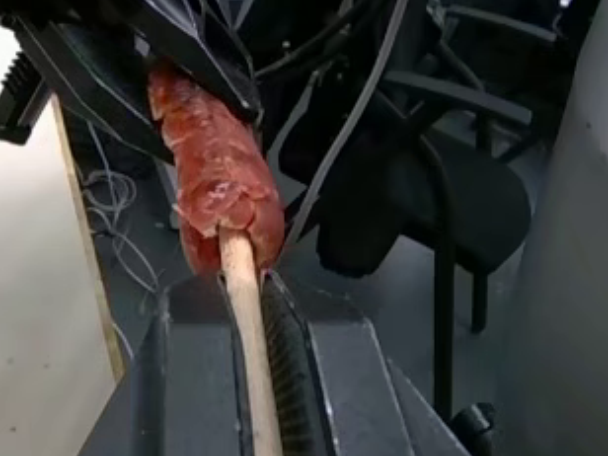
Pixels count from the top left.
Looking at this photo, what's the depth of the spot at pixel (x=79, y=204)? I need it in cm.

43.0cm.

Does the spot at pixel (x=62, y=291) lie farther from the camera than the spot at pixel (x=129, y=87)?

Yes.

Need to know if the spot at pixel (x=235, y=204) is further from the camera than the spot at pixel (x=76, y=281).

No.

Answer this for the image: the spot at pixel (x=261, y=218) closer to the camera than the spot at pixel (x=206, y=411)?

No.

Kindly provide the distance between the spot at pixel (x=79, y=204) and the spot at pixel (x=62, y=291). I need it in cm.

7.7cm.

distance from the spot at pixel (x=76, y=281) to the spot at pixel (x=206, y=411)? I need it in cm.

32.9cm.

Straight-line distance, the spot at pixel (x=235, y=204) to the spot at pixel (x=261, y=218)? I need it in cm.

0.5cm.

